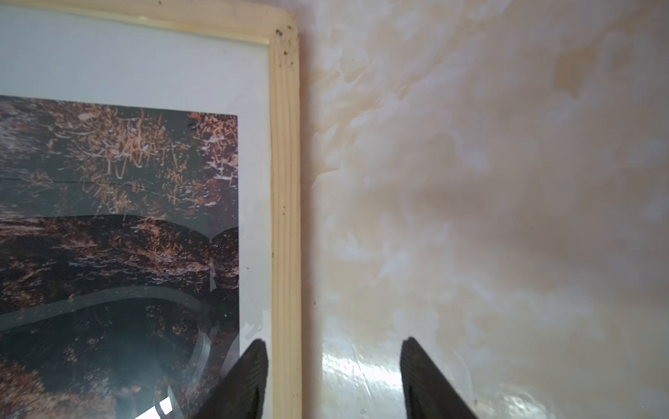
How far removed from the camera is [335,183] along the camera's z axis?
0.169 meters

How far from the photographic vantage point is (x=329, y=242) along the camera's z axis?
17.2 centimetres

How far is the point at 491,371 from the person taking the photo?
131 mm

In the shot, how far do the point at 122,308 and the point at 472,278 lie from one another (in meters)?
0.223

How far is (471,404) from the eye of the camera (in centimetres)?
13.5

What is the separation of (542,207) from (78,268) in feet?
0.892

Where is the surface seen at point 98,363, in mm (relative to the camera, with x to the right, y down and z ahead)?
(-163, 99, 166)

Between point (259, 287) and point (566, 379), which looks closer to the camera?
point (566, 379)

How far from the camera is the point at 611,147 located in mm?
112

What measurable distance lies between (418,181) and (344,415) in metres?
0.155

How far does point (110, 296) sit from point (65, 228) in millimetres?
49

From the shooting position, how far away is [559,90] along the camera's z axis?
4.69 inches

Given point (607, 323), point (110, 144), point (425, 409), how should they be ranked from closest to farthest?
point (425, 409)
point (607, 323)
point (110, 144)

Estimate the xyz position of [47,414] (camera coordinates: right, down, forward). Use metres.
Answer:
(-0.194, 0.129, 0.162)

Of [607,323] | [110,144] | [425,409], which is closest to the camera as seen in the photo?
[425,409]

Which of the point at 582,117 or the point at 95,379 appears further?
the point at 95,379

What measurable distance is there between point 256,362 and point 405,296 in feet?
0.320

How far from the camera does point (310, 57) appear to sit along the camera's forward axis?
0.175 m

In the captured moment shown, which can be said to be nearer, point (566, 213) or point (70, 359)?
point (566, 213)

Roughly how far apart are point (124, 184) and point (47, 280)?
0.074 m

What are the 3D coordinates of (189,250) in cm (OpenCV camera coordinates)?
(-10.3, 2.7, 17.3)

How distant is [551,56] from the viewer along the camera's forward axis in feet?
0.395

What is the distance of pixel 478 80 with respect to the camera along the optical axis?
0.133m
